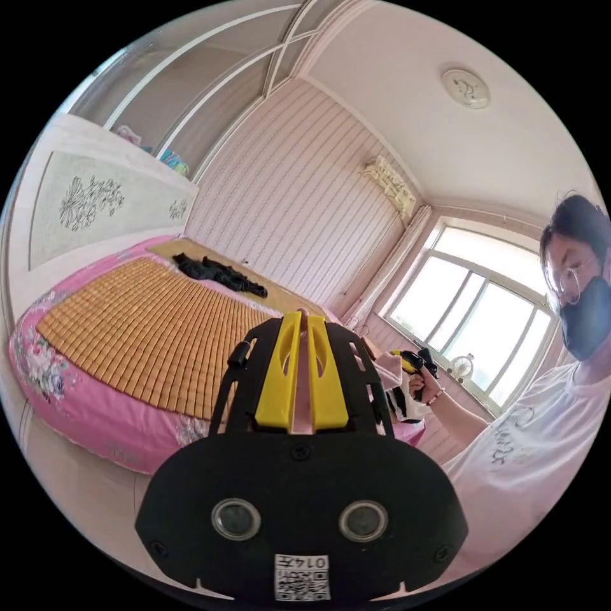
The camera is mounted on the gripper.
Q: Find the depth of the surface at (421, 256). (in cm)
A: The surface at (421, 256) sits about 235 centimeters away.
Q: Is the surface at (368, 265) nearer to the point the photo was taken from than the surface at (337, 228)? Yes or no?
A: no
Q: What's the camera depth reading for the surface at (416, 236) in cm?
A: Somewhere near 234 centimeters.
